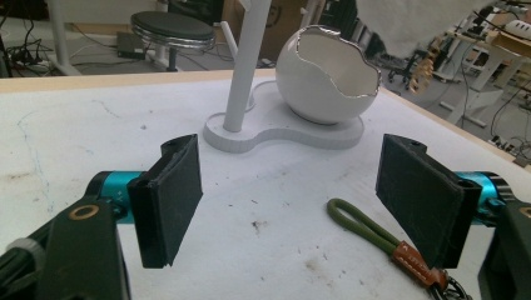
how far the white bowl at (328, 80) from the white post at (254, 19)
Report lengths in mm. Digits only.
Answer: 109
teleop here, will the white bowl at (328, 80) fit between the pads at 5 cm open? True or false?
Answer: False
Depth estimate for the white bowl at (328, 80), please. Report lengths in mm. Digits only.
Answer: 297
